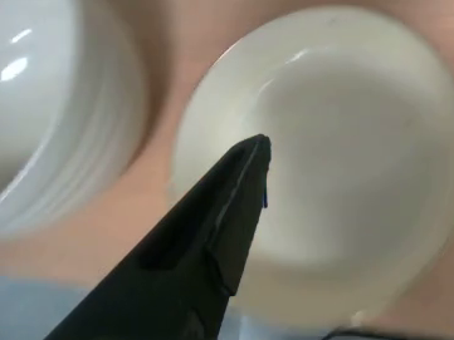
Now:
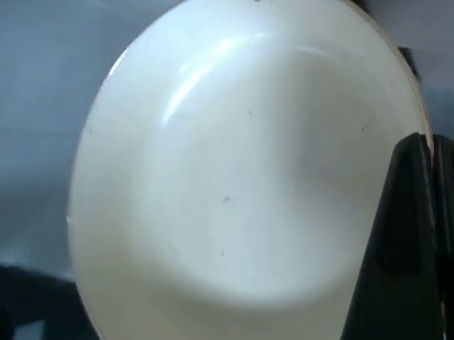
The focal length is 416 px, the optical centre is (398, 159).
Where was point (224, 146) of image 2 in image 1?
out of view
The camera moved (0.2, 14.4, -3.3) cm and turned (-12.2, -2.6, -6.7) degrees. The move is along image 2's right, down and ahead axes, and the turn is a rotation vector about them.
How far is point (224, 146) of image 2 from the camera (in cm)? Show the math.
Same point in image 1: out of view, so can't triangulate
Depth ≈ 18.4 cm
